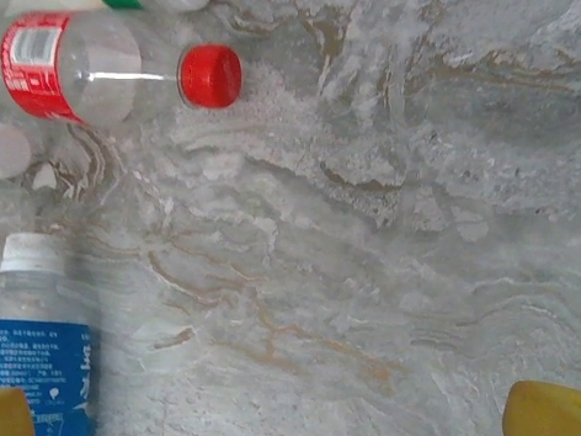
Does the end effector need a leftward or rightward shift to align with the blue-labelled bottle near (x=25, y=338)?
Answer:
left
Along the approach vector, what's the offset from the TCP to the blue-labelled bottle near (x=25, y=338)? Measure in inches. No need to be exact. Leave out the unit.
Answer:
4
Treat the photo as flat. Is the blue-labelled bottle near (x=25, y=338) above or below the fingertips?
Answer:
above
